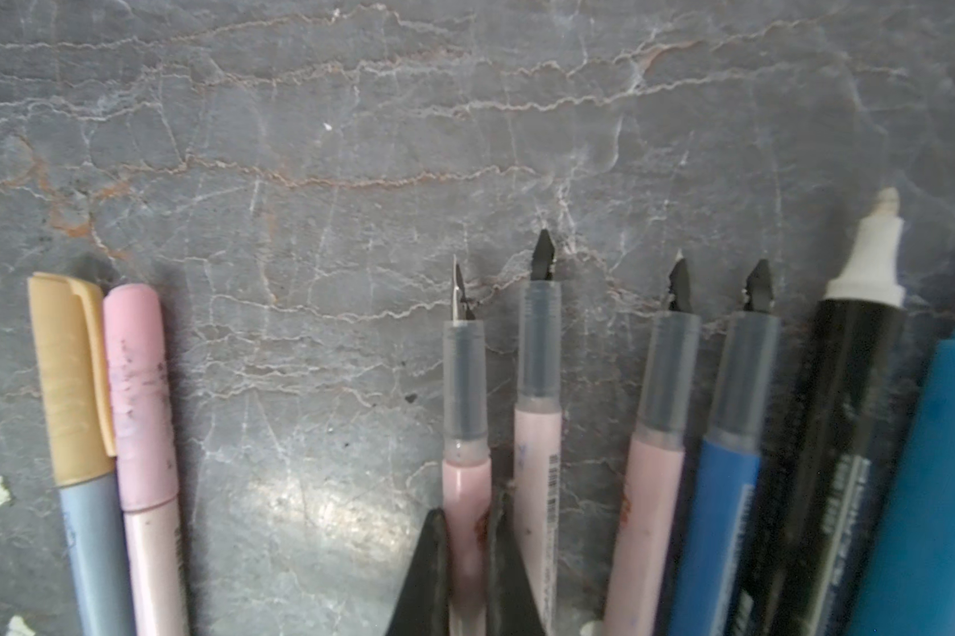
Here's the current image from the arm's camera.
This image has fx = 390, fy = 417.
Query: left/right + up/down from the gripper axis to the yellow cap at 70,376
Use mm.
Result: 111mm left, then 23mm up
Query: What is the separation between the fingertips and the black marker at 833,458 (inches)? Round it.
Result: 3in
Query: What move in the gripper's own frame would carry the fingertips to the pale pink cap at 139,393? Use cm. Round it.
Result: 9cm left, then 2cm up, then 2cm forward
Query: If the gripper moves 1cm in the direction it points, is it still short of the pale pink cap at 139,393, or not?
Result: yes
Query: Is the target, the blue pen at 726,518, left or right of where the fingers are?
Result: right
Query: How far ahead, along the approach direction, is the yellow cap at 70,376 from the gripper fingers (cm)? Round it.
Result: 3cm
